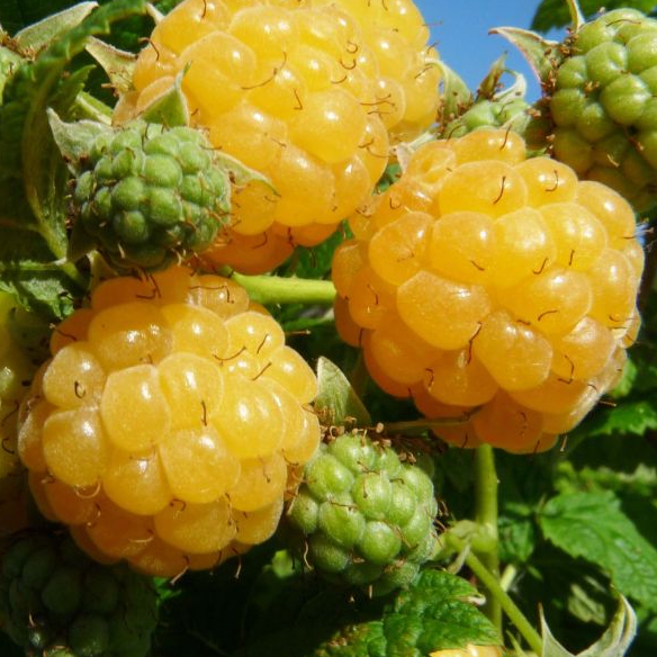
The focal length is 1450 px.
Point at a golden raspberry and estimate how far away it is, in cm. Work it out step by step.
Location: (492, 289)
Opposite edges: (408, 161), (577, 422)
Apparent size = sqrt((577 - 408)^2 + (422 - 161)^2) = 311 px
True size: about 2.0 cm
Depth = focal length * true size / apparent size = 1450 * 2.0 / 311 = 9.3 cm
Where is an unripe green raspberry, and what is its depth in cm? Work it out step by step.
Location: (363, 514)
Opposite edges: (330, 440), (398, 587)
Apparent size = sqrt((398 - 330)^2 + (587 - 440)^2) = 162 px
True size: about 1.1 cm
Depth = focal length * true size / apparent size = 1450 * 1.1 / 162 = 9.8 cm
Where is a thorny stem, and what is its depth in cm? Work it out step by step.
Location: (487, 522)
Opposite edges: (483, 443), (498, 635)
Apparent size = sqrt((498 - 483)^2 + (635 - 443)^2) = 193 px
True size: about 1.5 cm
Depth = focal length * true size / apparent size = 1450 * 1.5 / 193 = 11.3 cm
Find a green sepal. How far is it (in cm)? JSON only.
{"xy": [52, 27], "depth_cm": 9.8}
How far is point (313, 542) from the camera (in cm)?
9.4
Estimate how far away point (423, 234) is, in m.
0.10
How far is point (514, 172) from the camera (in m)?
0.10
